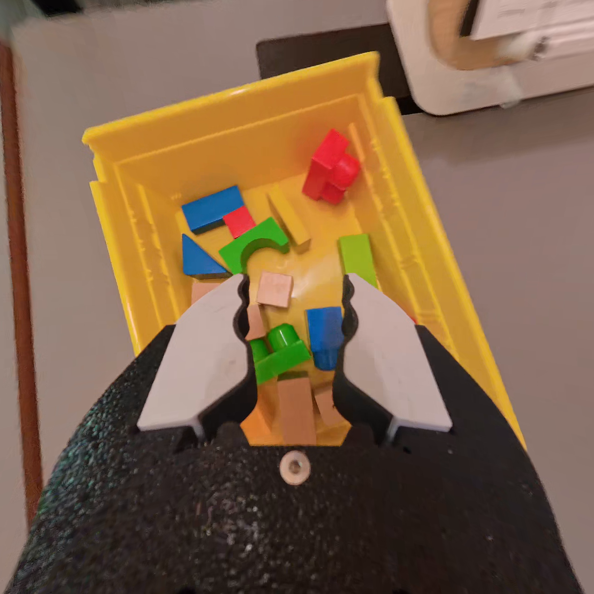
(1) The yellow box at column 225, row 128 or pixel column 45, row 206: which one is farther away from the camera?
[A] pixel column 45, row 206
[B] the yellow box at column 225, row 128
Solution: [A] pixel column 45, row 206
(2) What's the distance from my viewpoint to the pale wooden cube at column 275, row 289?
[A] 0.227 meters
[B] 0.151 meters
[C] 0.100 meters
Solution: [A] 0.227 meters
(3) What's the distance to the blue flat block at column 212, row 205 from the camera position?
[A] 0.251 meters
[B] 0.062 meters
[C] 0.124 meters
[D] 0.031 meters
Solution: [A] 0.251 meters
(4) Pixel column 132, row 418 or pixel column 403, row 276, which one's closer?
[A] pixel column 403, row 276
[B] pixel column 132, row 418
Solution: [B] pixel column 132, row 418
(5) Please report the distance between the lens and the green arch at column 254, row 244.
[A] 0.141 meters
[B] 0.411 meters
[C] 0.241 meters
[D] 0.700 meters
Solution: [C] 0.241 meters
